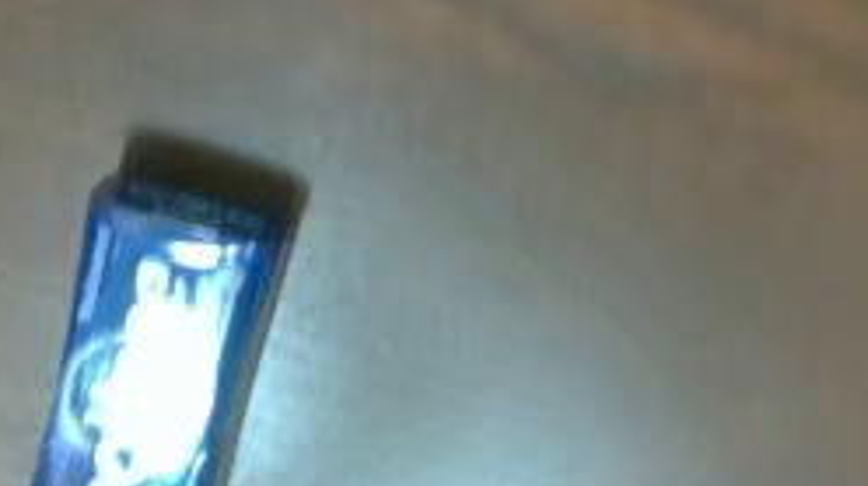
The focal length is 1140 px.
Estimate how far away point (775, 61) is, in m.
0.23
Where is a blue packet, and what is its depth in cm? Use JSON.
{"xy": [180, 249], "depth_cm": 22.6}
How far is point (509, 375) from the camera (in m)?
0.25
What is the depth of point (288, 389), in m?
0.26
